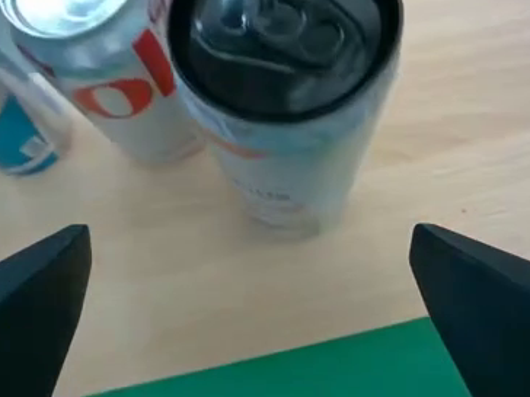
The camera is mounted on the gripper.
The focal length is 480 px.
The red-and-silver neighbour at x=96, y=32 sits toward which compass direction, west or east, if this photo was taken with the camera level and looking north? west
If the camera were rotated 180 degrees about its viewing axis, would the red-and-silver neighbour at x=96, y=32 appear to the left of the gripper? no
